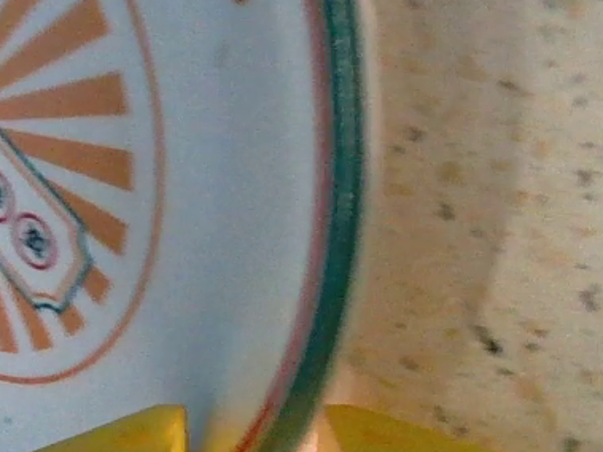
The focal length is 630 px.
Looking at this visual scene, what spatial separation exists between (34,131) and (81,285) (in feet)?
0.097

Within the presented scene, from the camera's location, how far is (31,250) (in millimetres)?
117

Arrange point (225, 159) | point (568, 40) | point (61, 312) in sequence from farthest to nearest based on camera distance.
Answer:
1. point (61, 312)
2. point (225, 159)
3. point (568, 40)

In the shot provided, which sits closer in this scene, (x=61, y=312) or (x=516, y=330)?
(x=516, y=330)

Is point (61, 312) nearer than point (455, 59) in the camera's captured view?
No

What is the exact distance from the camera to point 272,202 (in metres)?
0.088

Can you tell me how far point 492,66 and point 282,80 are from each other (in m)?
0.026

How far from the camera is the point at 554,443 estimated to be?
8.2 centimetres

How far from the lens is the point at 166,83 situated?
91 millimetres

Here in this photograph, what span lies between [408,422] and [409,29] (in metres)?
0.050

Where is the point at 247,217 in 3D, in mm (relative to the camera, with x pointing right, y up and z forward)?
(-8, 1, 91)

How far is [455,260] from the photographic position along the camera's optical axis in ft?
0.265

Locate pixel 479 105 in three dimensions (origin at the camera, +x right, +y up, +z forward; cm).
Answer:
(2.0, 1.4, 7.4)

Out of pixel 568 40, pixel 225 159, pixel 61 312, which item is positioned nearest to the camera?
pixel 568 40

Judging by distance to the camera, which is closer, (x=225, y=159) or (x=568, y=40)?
(x=568, y=40)

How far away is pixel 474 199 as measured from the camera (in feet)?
0.254

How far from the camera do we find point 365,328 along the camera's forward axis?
90 millimetres

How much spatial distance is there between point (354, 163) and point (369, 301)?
0.067 ft

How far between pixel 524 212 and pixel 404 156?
0.015 meters

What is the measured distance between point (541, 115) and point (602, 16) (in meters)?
0.011

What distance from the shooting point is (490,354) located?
0.082 metres

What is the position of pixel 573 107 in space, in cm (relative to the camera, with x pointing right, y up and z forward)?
(2.9, 1.3, 6.9)

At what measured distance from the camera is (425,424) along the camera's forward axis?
0.090 m
